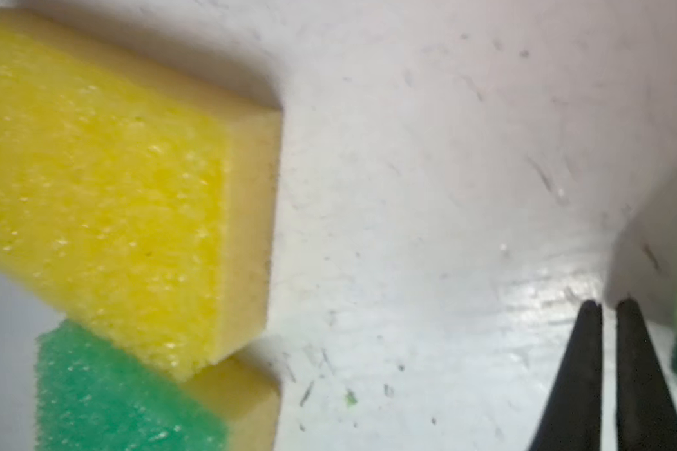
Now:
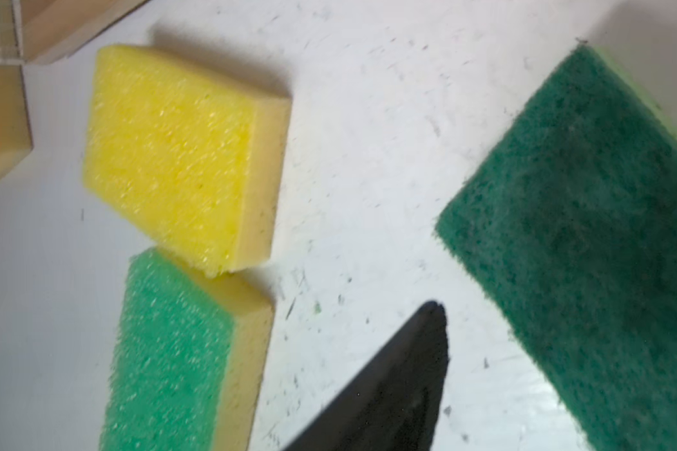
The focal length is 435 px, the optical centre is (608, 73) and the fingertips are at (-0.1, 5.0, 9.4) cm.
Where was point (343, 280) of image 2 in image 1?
[391, 367]
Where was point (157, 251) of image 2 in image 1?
[81, 331]
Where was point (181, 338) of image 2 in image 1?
out of view
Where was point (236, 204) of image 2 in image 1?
[212, 276]
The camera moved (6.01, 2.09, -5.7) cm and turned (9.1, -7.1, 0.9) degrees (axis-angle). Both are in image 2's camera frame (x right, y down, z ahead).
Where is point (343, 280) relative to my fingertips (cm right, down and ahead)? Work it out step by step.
Match in image 1: (391, 367)
Lens distortion: small
Without the rotation = (391, 367) rotated by (-9.1, 7.1, -0.9) degrees = (437, 463)
Shift in y = 463 - 280 = 183 px
Pixels from centre = 463 - 73 = 390 px
Depth = (focal length · move down - pixels from centre · move ahead) / shift = (435 · 2.09 - 390 · (-5.7)) / 183 = (909.15 - (-2223)) / 183 = 3132.15 / 183 = 17.1 cm
Right of the camera ≈ -10.5 cm
Down from the camera ≈ 7.7 cm
Offset = (right, down, depth) - fingertips = (-10.5, 7.7, 17.1) - (-0.1, 5.0, 9.4) = (-10.4, 2.7, 7.7) cm
Would closing now pinch that exact spot? no
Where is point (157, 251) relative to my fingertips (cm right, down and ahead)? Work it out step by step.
Match in image 1: (81, 331)
Lens distortion: small
Without the rotation = (81, 331) rotated by (-9.1, 7.1, -0.9) degrees = (156, 398)
Shift in y = 398 - 251 = 147 px
Pixels from centre = 398 - 73 = 325 px
Depth = (focal length · move down - pixels from centre · move ahead) / shift = (435 · 2.09 - 325 · (-5.7)) / 147 = (909.15 - (-1852.5)) / 147 = 2761.65 / 147 = 18.8 cm
Right of the camera ≈ -19.6 cm
Down from the camera ≈ 7.3 cm
Offset = (right, down, depth) - fingertips = (-19.6, 7.3, 18.8) - (-0.1, 5.0, 9.4) = (-19.5, 2.3, 9.4) cm
Would closing now pinch that exact spot? no
